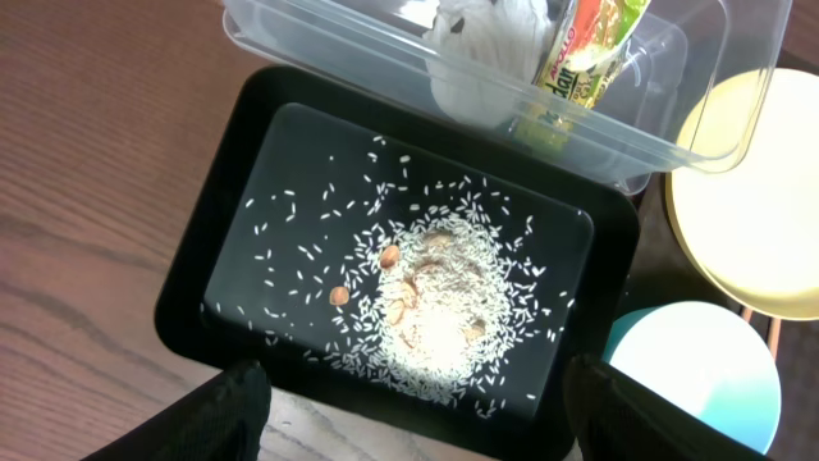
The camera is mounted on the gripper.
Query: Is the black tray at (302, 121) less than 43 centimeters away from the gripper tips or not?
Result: yes
